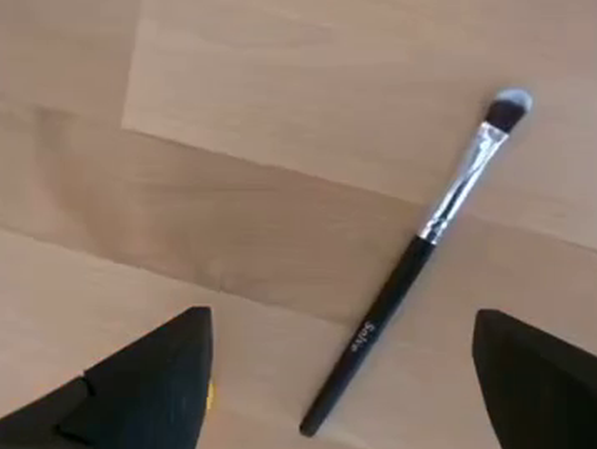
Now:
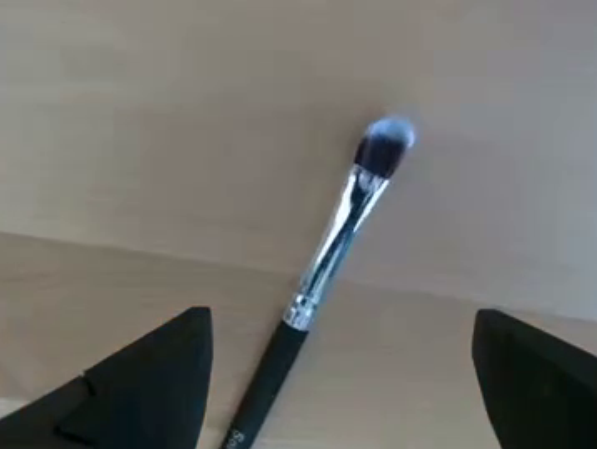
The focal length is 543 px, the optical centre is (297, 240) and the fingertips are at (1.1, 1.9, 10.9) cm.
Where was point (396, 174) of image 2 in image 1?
[515, 130]
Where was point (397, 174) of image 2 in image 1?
[516, 131]
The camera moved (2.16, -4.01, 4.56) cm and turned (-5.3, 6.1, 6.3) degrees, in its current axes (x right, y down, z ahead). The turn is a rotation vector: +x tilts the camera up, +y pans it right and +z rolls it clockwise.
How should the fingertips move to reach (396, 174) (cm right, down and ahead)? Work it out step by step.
In image 1: (515, 130)
Lens distortion: small
Without the rotation = (515, 130) rotated by (5.3, -6.1, -6.3) degrees = (439, 61)
Shift in y = 61 - 174 = -113 px
Pixels from centre = 61 - 240 = -179 px
Depth = (focal length × move down - pixels from centre × move ahead) / shift = (543 × (-4.01) - (-179) × 4.56) / (-113) = (-2177.43 - (-816.24)) / (-113) = -1361.19 / (-113) = 12.0 cm
Right of the camera = (x - centre x) × depth / focal length = (396 - 297) × 12.0 / 543 = 2.2 cm
Down from the camera = (y - centre y) × depth / focal length = (174 - 240) × 12.0 / 543 = -1.5 cm
Offset = (right, down, depth) - fingertips = (2.2, -1.5, 12.0) - (1.1, 1.9, 10.9) = (1.1, -3.4, 1.1) cm
Between the fingers? no
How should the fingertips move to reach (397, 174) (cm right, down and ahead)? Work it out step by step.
In image 1: (516, 131)
Lens distortion: small
Without the rotation = (516, 131) rotated by (5.3, -6.1, -6.3) degrees = (440, 62)
Shift in y = 62 - 174 = -112 px
Pixels from centre = 62 - 240 = -178 px
Depth = (focal length × move down - pixels from centre × move ahead) / shift = (543 × (-4.01) - (-178) × 4.56) / (-112) = (-2177.43 - (-811.68)) / (-112) = -1365.75 / (-112) = 12.2 cm
Right of the camera = (x - centre x) × depth / focal length = (397 - 297) × 12.2 / 543 = 2.2 cm
Down from the camera = (y - centre y) × depth / focal length = (174 - 240) × 12.2 / 543 = -1.5 cm
Offset = (right, down, depth) - fingertips = (2.2, -1.5, 12.2) - (1.1, 1.9, 10.9) = (1.1, -3.4, 1.3) cm
Between the fingers? no
